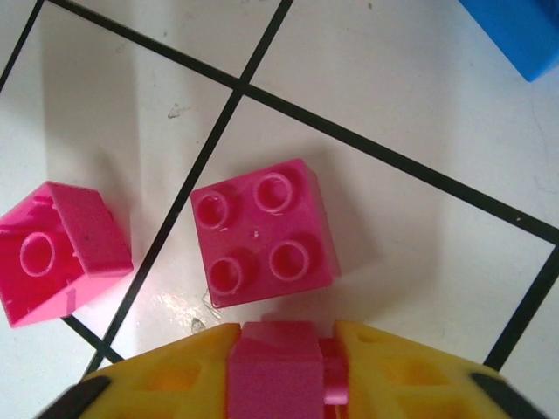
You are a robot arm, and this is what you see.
tool tip to the small pink brick at (274, 361): 2.7 cm
tool tip to the pink lego at (65, 252): 7.1 cm
